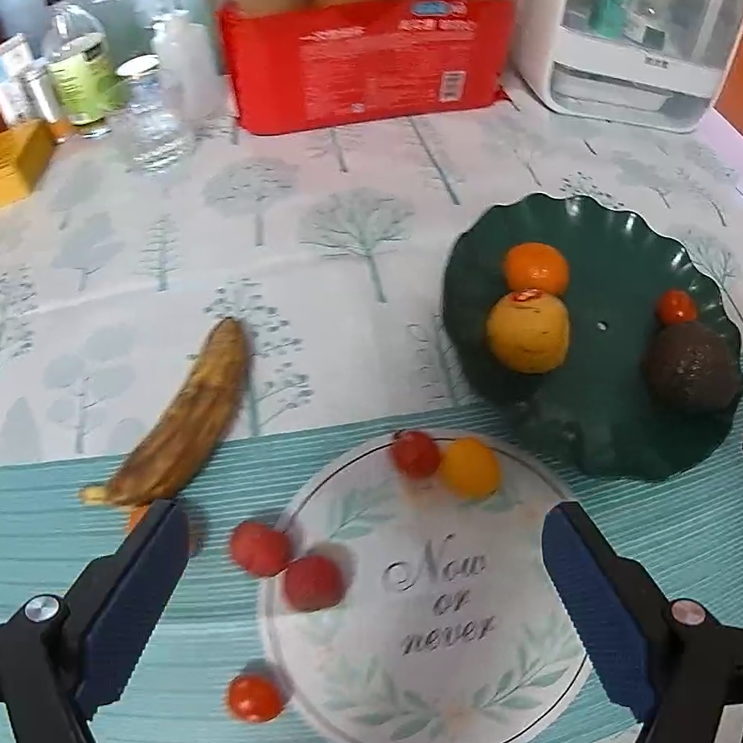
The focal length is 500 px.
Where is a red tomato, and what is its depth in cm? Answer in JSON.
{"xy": [252, 699], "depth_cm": 20.9}
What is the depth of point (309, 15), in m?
0.333
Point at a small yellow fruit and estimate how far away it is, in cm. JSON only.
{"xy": [530, 322], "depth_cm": 27.8}
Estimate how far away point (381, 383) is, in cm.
32.1
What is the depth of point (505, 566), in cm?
26.3
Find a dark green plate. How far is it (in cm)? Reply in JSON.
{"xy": [593, 412], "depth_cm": 30.0}
